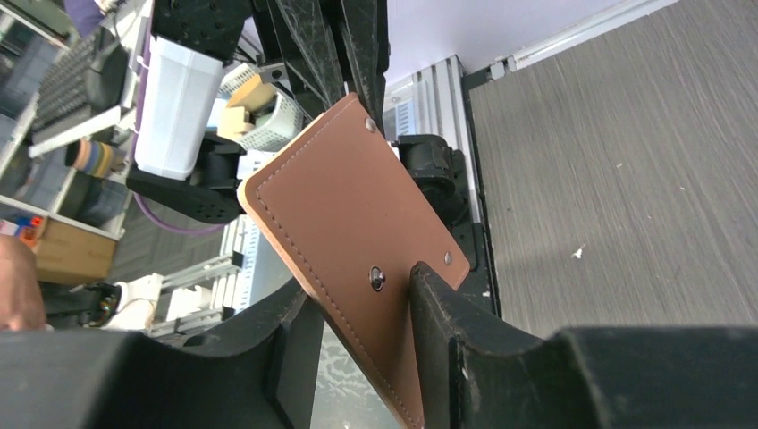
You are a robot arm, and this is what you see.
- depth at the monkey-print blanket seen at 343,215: No monkey-print blanket in view.
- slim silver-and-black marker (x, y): Not found.
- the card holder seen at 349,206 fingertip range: 0.031 m.
